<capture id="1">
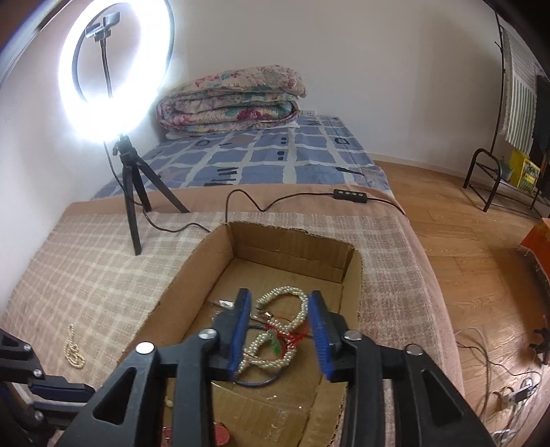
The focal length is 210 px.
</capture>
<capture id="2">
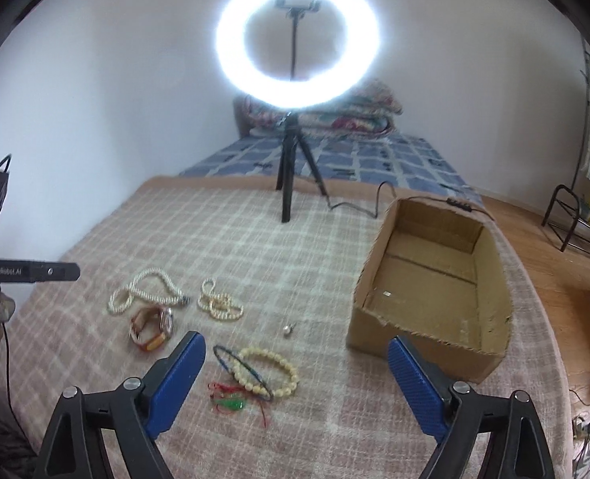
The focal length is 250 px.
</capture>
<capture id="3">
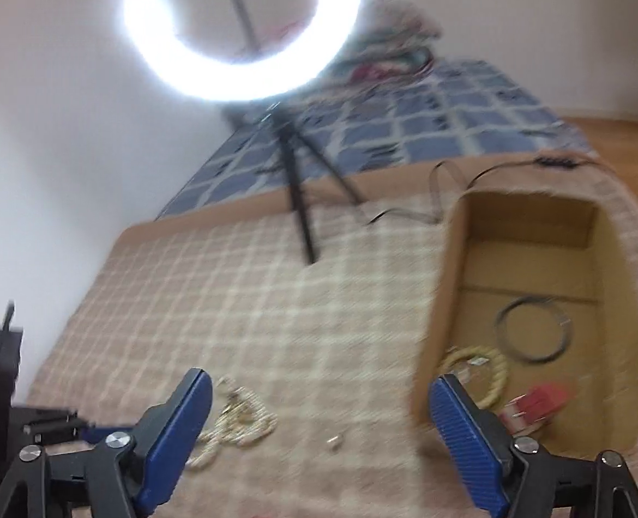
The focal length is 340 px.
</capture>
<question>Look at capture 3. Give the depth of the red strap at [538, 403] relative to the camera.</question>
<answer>about 6.1 inches</answer>
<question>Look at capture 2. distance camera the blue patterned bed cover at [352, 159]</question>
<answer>about 32.6 inches</answer>
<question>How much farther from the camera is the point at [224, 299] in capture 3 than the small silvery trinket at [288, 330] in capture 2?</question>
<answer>6.6 inches</answer>
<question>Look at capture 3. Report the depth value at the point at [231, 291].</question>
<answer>about 16.9 inches</answer>
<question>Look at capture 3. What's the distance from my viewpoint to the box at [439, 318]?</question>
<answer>about 10.0 inches</answer>
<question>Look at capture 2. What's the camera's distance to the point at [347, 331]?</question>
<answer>about 9.0 inches</answer>
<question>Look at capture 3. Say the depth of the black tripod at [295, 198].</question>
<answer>about 16.5 inches</answer>
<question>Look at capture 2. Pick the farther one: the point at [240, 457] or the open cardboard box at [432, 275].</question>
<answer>the open cardboard box at [432, 275]</answer>
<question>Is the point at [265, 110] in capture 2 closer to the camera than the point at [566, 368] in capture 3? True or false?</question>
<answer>false</answer>
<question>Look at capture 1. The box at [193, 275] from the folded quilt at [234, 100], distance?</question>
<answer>about 36.1 inches</answer>
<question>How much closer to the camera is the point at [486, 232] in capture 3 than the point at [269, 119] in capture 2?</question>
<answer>29.6 inches</answer>
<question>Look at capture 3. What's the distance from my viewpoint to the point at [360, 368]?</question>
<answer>about 11.4 inches</answer>
